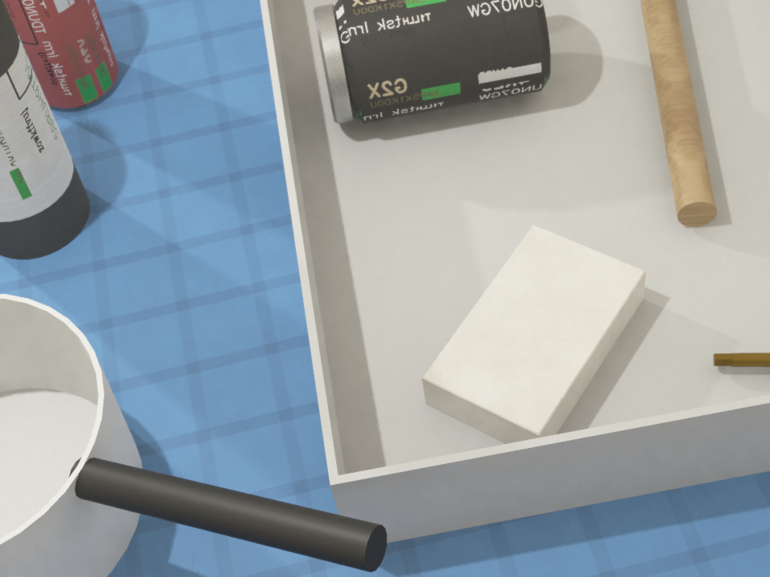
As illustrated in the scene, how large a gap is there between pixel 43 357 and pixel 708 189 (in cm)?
42.2

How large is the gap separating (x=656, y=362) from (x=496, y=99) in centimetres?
24.4

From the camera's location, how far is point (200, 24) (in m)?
1.006

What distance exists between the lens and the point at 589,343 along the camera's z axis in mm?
753

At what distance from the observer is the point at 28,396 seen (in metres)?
0.806

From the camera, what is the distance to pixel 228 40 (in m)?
0.991

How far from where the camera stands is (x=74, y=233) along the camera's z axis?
884mm

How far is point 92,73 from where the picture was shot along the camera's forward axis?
37.06 inches

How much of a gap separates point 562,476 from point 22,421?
0.332 metres

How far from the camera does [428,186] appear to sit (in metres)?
0.877

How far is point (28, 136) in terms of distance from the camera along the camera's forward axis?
0.807 metres

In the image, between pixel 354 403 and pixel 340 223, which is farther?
pixel 340 223

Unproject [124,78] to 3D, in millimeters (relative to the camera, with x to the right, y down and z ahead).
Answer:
(-195, -158, 978)

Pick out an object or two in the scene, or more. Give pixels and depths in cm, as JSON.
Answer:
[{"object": "box", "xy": [534, 338], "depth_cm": 75.9}]

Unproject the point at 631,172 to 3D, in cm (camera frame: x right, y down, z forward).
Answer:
(16.4, -7.7, 86.6)

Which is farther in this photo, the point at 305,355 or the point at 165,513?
the point at 305,355

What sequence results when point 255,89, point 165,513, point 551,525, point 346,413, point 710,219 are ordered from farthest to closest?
point 255,89 → point 710,219 → point 346,413 → point 551,525 → point 165,513

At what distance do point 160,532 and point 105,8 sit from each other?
46.9cm
